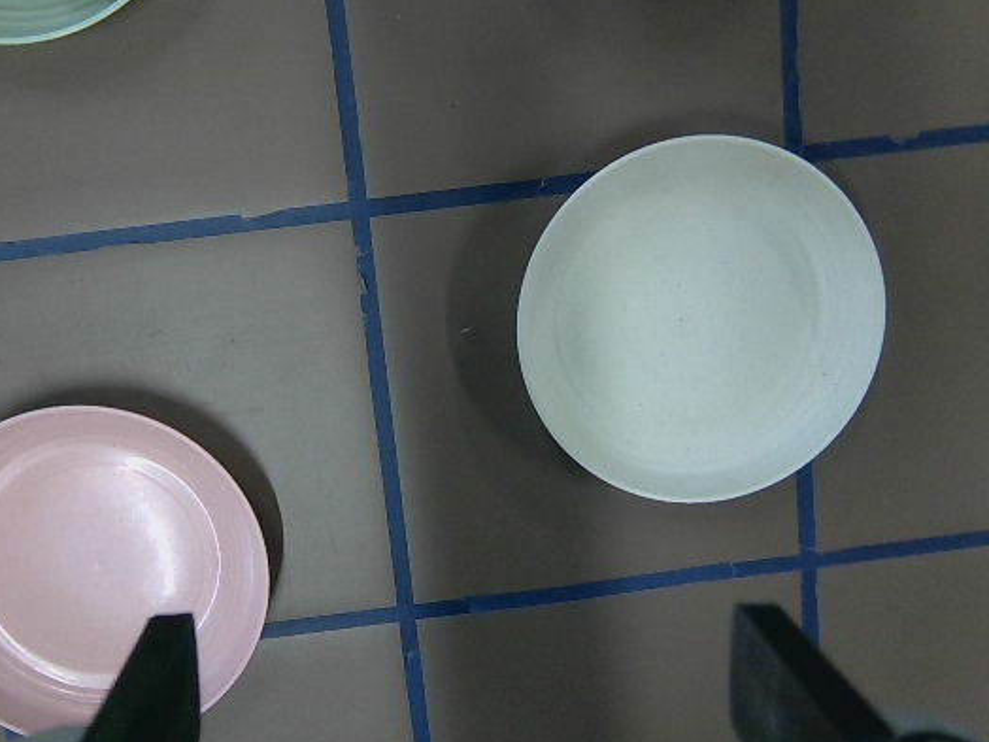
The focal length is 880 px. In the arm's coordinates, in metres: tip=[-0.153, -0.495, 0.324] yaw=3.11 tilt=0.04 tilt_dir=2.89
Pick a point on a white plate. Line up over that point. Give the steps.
White plate: pixel (701, 297)
Spot straight below the gripper: (394, 344)
Gap right in the image ~ 0.172 m
Gap up in the image ~ 0.022 m
Image right, in the arm's axes = (cos(yaw), sin(yaw)) = (cos(3.11), sin(3.11)) = (-1.000, 0.032)
Image up, in the arm's axes = (-sin(yaw), cos(yaw)) = (-0.032, -1.000)
Move = gap right * image right + gap up * image up = 0.172 * (-1.000, 0.032) + 0.022 * (-0.032, -1.000) = (-0.173, -0.016) m
Goal = tip + move = (-0.153, -0.495) + (-0.173, -0.016) = (-0.326, -0.511) m
Length of the move = sqrt((-0.173)**2 + (-0.016)**2) = 0.174 m
Lined up to begin with (within 0.02 m)? 0.174 >= 0.02, so no
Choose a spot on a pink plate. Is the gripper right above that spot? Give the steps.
Pink plate: pixel (80, 520)
Spot straight below the gripper: (394, 344)
Gap right in the image ~ -0.183 m
Gap up in the image ~ -0.097 m
Image right, in the arm's axes = (cos(yaw), sin(yaw)) = (cos(3.11), sin(3.11)) = (-1.000, 0.032)
Image up, in the arm's axes = (-sin(yaw), cos(yaw)) = (-0.032, -1.000)
Move = gap right * image right + gap up * image up = -0.183 * (-1.000, 0.032) + (-0.097) * (-0.032, -1.000) = (0.186, 0.091) m
Goal = tip + move = (-0.153, -0.495) + (0.186, 0.091) = (0.033, -0.404) m
Length of the move = sqrt(0.186**2 + 0.091**2) = 0.207 m
Lined up (within 0.02 m)? 0.207 >= 0.02, so no
